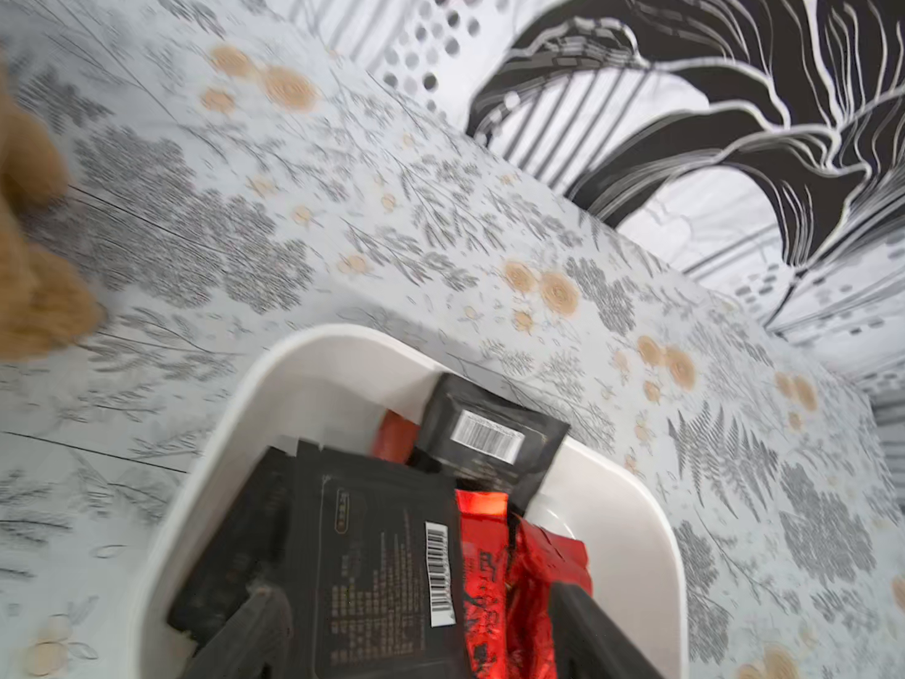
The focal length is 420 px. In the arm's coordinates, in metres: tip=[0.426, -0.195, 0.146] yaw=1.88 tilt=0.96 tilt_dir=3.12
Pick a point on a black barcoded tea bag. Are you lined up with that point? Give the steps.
Black barcoded tea bag: pixel (374, 572)
Where the gripper would land if lowered vertically: (338, 591)
Offset right in the image ≈ 0.015 m
Offset up in the image ≈ 0.006 m
Image right, in the arm's axes = (cos(yaw), sin(yaw)) = (cos(1.88), sin(1.88)) = (-0.304, 0.953)
Image up, in the arm's axes = (-sin(yaw), cos(yaw)) = (-0.953, -0.304)
Move = offset right · image right + offset up · image up = 0.015 · (-0.304, 0.953) + 0.006 · (-0.953, -0.304) = (-0.010, 0.012) m
Target = tip + move = (0.426, -0.195) + (-0.010, 0.012) = (0.416, -0.183) m
Length of the move = √((-0.010)² + 0.012²) = 0.016 m
Lined up (within 0.02 m)? 0.016 < 0.02, so yes
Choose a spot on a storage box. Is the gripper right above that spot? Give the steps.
Storage box: pixel (318, 345)
Where the gripper would land if lowered vertically: (338, 591)
Offset right in the image ≈ -0.012 m
Offset up in the image ≈ 0.092 m
Image right, in the arm's axes = (cos(yaw), sin(yaw)) = (cos(1.88), sin(1.88)) = (-0.304, 0.953)
Image up, in the arm's axes = (-sin(yaw), cos(yaw)) = (-0.953, -0.304)
Move = offset right · image right + offset up · image up = -0.012 · (-0.304, 0.953) + 0.092 · (-0.953, -0.304) = (-0.084, -0.039) m
Target = tip + move = (0.426, -0.195) + (-0.084, -0.039) = (0.342, -0.234) m
Length of the move = √((-0.084)² + (-0.039)²) = 0.093 m
Lined up (within 0.02 m)? 0.093 ≥ 0.02, so no
